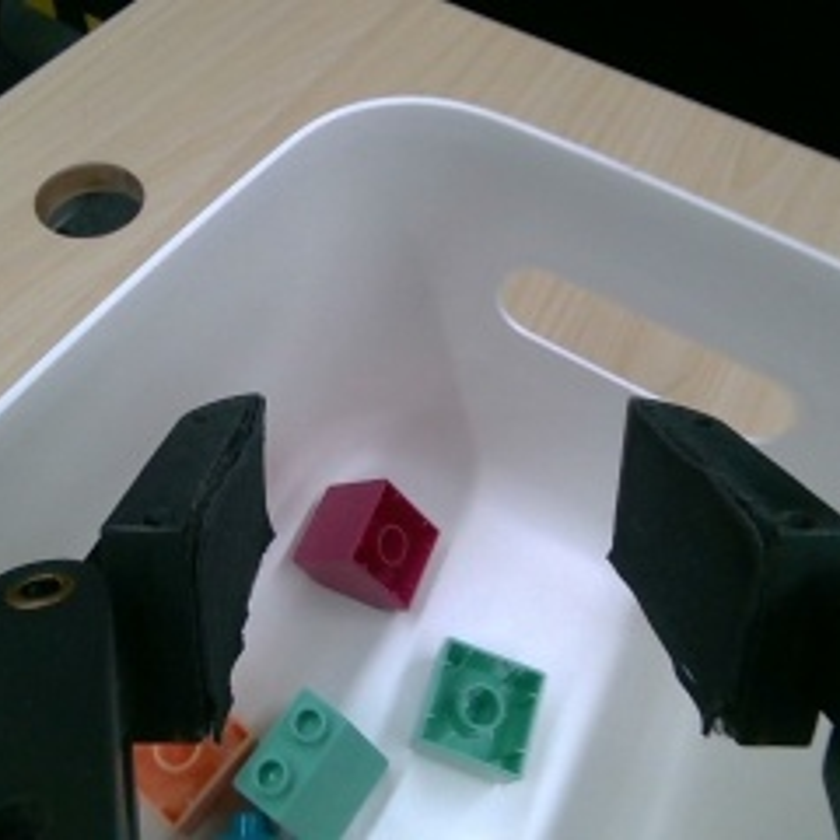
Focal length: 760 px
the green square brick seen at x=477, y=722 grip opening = 1.2 inches
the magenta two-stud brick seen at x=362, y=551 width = 1.6 inches
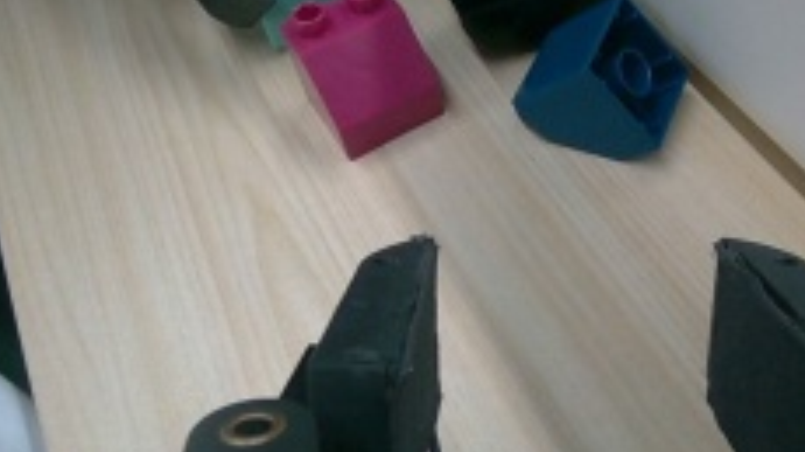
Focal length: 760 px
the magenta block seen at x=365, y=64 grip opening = 1.3 inches
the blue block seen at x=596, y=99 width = 1.6 inches
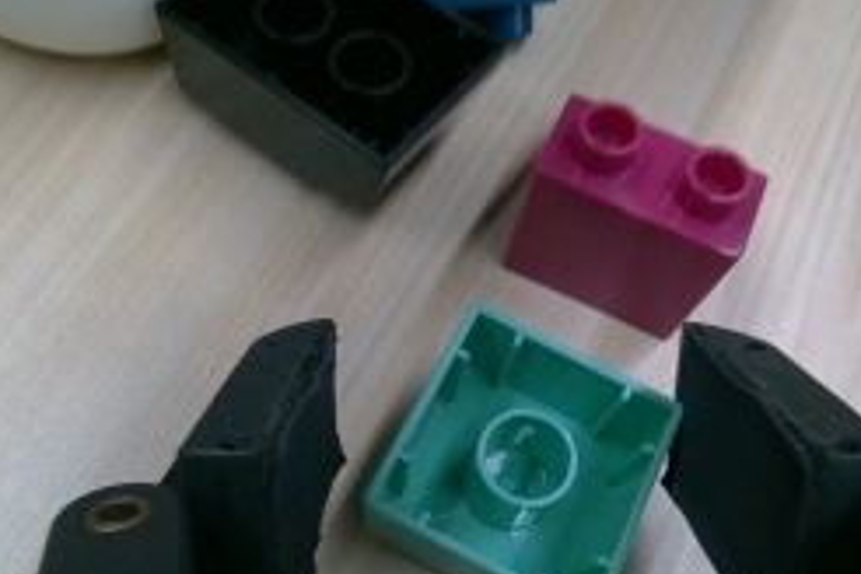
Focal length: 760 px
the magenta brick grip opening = 1.2 inches
